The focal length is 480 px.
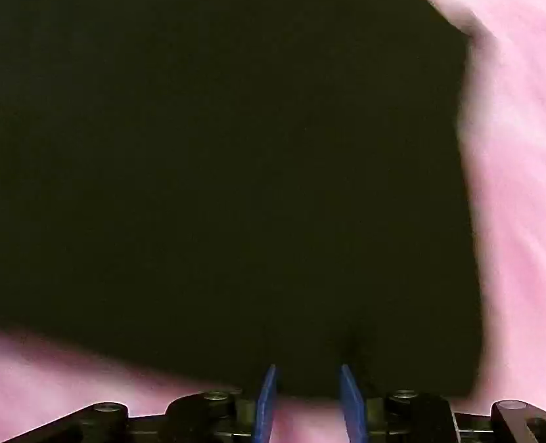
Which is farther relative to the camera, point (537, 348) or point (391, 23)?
point (391, 23)

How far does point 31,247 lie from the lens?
0.765 feet

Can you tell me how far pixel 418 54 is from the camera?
278 millimetres

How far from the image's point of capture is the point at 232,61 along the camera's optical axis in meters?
0.276

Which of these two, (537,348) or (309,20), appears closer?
(537,348)

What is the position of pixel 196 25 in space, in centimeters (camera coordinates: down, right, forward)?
(-12.6, -4.9, 29.2)

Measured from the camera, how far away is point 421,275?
217mm

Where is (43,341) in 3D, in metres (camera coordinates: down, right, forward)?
(0.057, -0.113, 0.215)

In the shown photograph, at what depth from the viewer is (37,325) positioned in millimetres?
217

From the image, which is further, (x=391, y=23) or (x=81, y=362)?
(x=391, y=23)

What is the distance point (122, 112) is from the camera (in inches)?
10.49

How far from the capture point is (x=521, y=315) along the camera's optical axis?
8.18 inches

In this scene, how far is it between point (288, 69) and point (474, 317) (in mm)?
168

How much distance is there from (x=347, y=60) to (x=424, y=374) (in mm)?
179

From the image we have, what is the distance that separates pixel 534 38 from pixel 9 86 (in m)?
0.365

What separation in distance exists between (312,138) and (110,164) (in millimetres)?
108

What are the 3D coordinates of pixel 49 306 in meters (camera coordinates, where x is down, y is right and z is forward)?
(0.041, -0.111, 0.220)

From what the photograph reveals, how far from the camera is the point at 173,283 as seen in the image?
0.219 m

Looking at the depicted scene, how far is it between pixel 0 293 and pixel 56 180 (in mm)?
68

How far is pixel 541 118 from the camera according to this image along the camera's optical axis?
10.32 inches

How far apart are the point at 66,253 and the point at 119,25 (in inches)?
6.51
